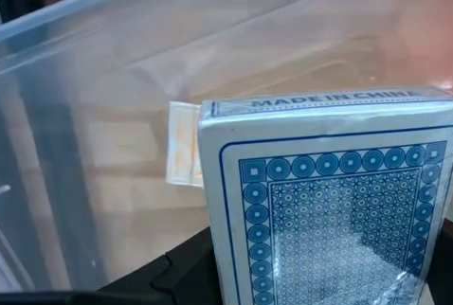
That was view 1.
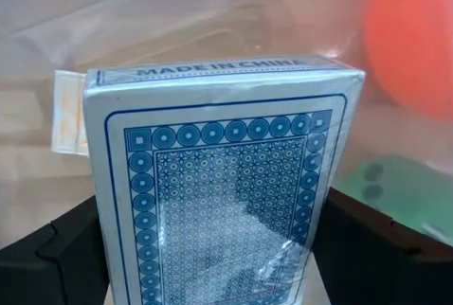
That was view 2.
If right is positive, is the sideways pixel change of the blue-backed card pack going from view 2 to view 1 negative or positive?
positive

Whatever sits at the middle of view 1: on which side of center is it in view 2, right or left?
left

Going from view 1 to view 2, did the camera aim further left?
no

